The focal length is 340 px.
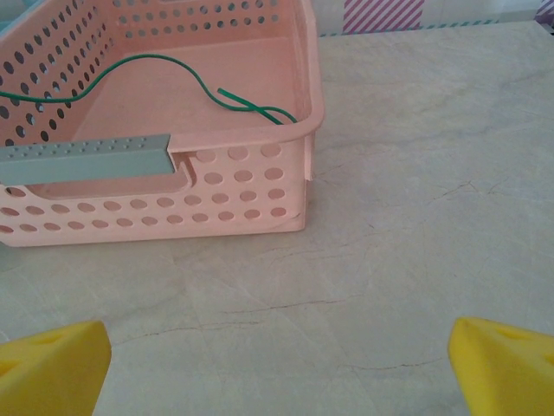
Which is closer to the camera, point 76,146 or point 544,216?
point 76,146

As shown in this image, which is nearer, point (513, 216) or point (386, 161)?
point (513, 216)

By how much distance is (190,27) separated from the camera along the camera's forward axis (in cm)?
36.7

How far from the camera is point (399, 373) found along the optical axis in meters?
0.151

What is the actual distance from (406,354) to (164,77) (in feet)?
1.052

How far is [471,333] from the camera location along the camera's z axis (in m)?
0.084

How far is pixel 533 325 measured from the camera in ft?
0.520

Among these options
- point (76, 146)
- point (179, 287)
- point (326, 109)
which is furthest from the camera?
point (326, 109)

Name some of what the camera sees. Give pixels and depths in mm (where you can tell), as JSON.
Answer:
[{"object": "thin green cable", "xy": [154, 56]}, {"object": "pink basket", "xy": [294, 138], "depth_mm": 136}, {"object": "grey handle strip", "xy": [82, 158], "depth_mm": 139}]

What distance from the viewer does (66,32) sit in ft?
0.960

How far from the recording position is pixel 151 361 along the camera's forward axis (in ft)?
0.539

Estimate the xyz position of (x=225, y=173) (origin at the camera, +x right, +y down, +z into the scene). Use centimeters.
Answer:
(-2.2, -1.7, 16.0)

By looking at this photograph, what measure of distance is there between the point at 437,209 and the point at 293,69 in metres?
0.180

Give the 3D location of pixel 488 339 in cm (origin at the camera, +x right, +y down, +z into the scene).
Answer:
(5.0, 3.0, 7.7)

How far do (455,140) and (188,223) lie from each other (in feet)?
0.645

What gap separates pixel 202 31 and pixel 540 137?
0.331 meters

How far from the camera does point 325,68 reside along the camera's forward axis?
0.330 m

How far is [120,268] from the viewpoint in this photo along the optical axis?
201 millimetres
